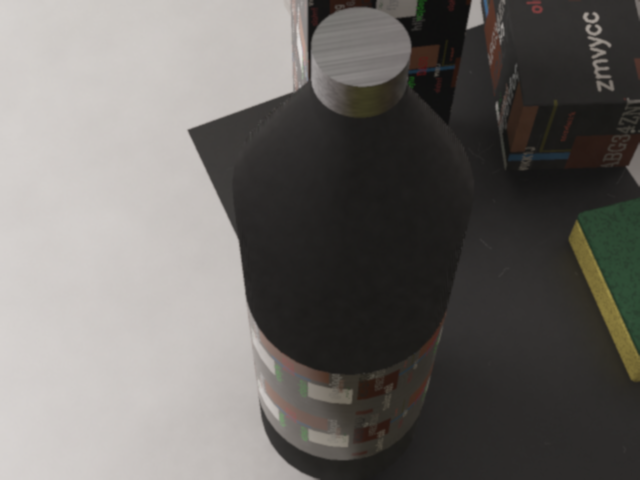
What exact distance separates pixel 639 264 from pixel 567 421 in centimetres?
9.6

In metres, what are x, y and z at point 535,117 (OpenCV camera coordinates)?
(0.123, -0.070, 0.625)

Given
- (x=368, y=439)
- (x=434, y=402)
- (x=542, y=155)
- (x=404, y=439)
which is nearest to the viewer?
(x=368, y=439)

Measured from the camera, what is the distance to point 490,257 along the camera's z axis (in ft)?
2.12

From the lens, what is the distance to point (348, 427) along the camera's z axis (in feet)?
1.65

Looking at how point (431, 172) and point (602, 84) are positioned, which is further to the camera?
point (602, 84)

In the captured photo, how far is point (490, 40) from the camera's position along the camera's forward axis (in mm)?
707

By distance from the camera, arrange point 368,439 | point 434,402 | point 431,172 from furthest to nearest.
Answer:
point 434,402 > point 368,439 > point 431,172

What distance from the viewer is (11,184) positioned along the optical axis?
66.9cm

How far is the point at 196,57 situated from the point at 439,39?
0.24 meters

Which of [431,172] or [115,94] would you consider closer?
[431,172]

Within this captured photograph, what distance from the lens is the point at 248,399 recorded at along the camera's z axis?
1.981ft

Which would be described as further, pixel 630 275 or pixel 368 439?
pixel 630 275

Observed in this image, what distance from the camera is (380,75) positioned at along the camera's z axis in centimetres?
32.3

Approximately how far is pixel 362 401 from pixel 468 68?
310 mm

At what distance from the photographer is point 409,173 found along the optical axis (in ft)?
1.17

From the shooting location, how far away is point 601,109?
62.1 centimetres

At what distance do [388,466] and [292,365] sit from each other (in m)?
0.15

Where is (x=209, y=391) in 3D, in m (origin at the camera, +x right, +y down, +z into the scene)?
(-0.061, 0.084, 0.606)

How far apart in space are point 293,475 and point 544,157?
0.24 m

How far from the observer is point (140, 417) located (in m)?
0.60

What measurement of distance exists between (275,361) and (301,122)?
0.14 metres

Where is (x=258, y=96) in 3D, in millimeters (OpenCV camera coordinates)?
(-39, -92, 702)
